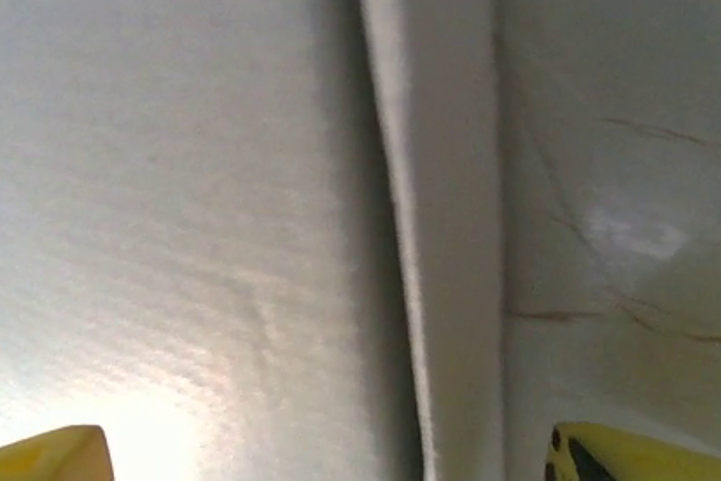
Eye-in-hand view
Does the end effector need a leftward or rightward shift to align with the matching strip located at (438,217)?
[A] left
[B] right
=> [B]
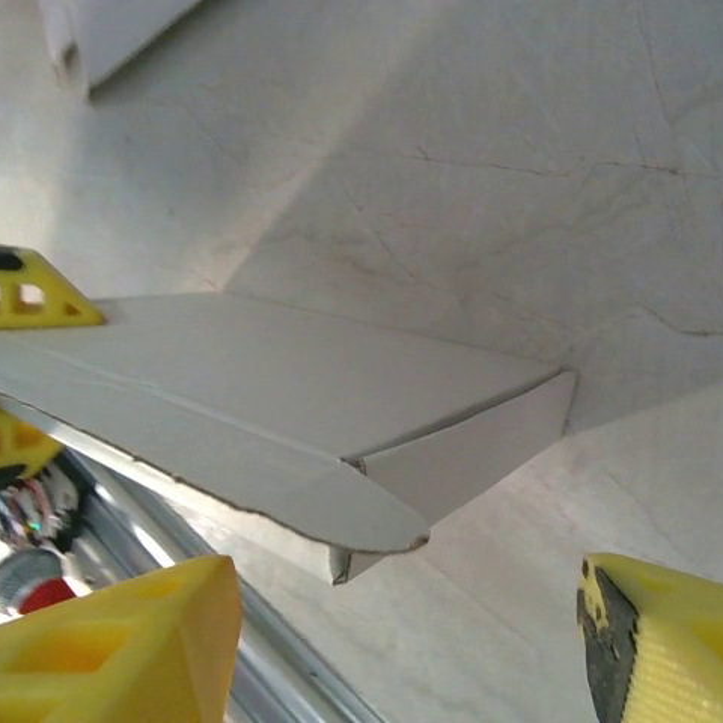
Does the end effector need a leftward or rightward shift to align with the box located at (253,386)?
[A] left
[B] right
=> [A]
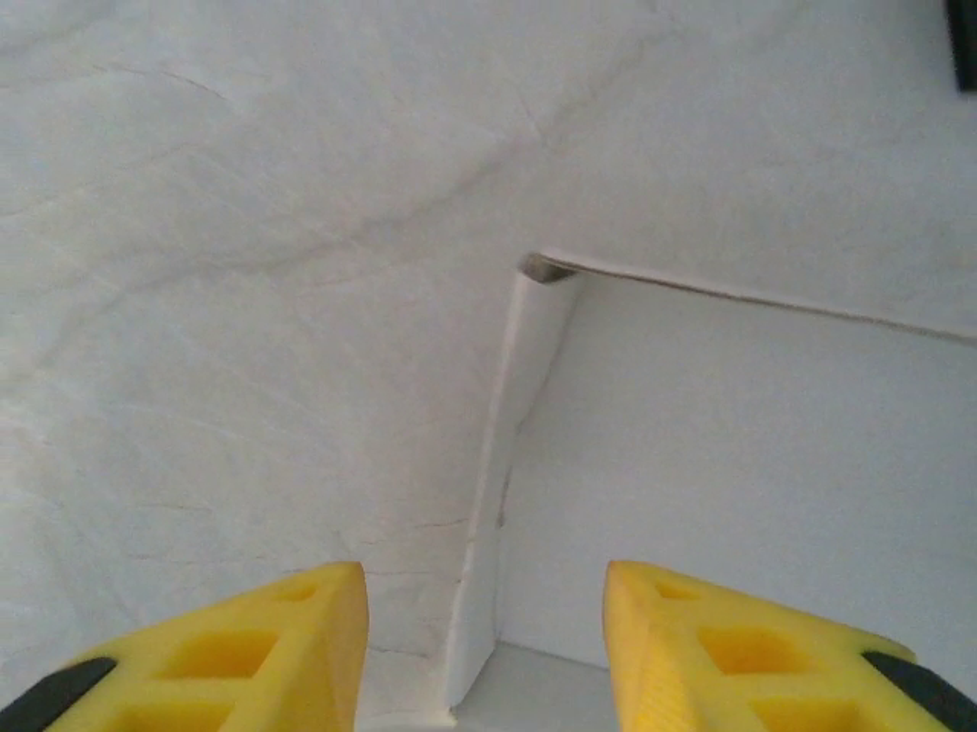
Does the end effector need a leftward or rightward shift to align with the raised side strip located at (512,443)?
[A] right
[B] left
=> [A]
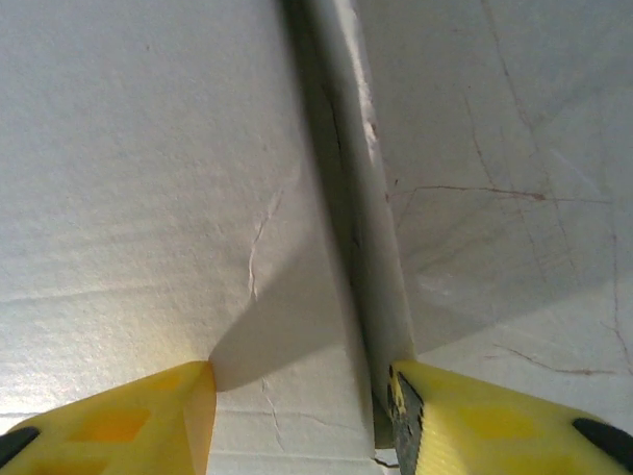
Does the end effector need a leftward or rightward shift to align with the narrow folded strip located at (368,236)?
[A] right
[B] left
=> [A]
